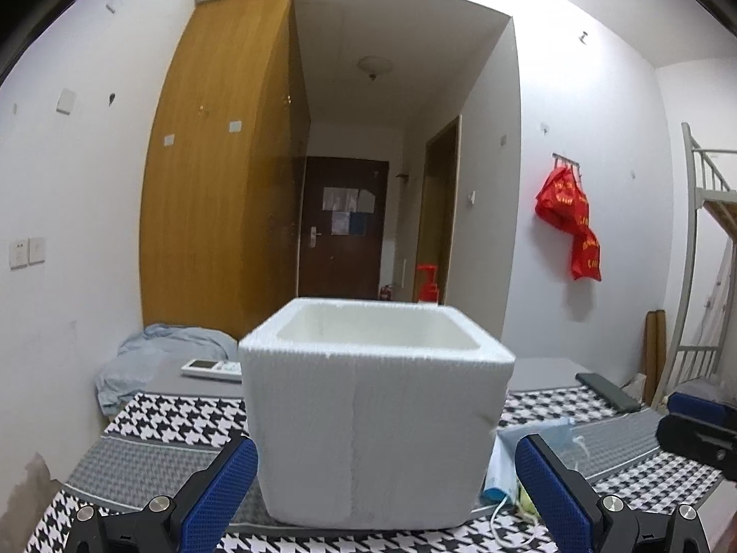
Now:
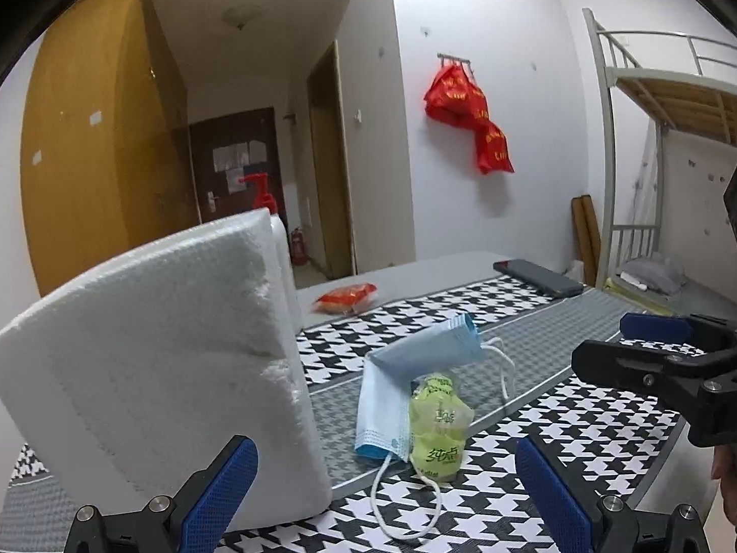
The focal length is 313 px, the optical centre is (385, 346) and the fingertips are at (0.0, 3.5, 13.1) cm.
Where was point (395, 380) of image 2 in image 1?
[510, 452]
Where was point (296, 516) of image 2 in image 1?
[444, 524]
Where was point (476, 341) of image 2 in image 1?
[571, 436]
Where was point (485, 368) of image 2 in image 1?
[565, 455]
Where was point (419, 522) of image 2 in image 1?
[519, 541]
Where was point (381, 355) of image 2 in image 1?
[504, 434]
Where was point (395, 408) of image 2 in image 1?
[510, 470]
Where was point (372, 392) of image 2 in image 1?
[498, 457]
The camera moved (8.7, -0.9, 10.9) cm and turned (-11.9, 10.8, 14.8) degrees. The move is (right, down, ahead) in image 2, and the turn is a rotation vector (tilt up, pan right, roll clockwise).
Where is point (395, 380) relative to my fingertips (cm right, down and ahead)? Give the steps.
Same point in image 1: (510, 452)
Lens distortion: too large to triangulate
Depth by eye ≈ 25.1 cm
Right of the camera = (x − centre x) × depth ÷ focal length = (395 − 385) × 25.1 ÷ 313 = 0.8 cm
Down from the camera = (y − centre y) × depth ÷ focal length = (380 − 346) × 25.1 ÷ 313 = 2.7 cm
From the fingertips = (right, down, depth) − fingertips = (0.8, 2.7, 25.1) − (0.0, 3.5, 13.1) = (0.8, -0.8, 12.0) cm
Between the fingers? no
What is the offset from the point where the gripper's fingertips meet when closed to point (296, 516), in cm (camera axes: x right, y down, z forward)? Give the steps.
Same point in image 1: (444, 524)
Lens distortion: too large to triangulate
Depth by eye ≈ 15.6 cm
Right of the camera ≈ -5.2 cm
Down from the camera ≈ 9.8 cm
From the fingertips = (right, down, depth) − fingertips = (-5.2, 9.8, 15.6) − (0.0, 3.5, 13.1) = (-5.2, 6.3, 2.5) cm
Between the fingers? no
